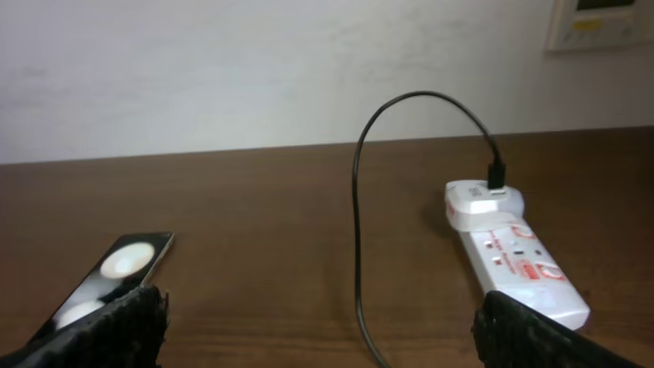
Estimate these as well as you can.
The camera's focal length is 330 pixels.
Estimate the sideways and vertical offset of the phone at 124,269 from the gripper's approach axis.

221 mm to the left, then 166 mm down.

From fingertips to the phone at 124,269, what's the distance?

351 mm.

